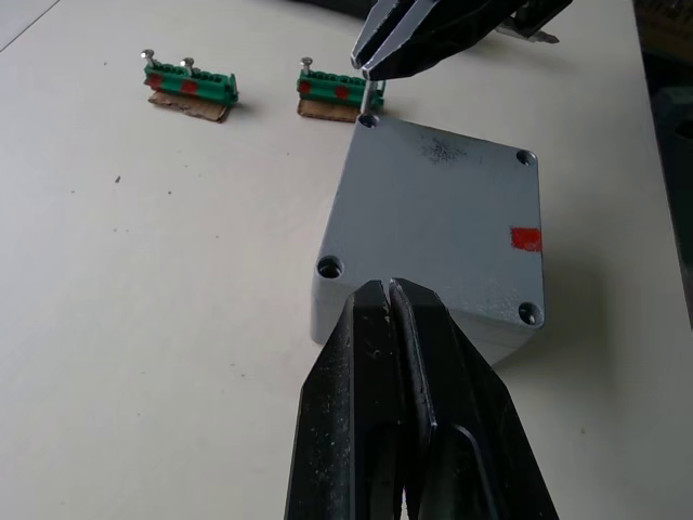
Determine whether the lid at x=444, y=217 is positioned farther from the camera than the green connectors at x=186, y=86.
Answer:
No
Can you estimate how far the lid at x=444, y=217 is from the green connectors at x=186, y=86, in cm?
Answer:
That's roughly 16 cm.
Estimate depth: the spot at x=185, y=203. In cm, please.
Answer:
Estimated at 20 cm.
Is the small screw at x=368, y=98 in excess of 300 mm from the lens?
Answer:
No
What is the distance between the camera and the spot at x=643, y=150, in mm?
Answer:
Roughly 260 mm.
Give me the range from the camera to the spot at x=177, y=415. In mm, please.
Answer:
Its depth is about 158 mm.
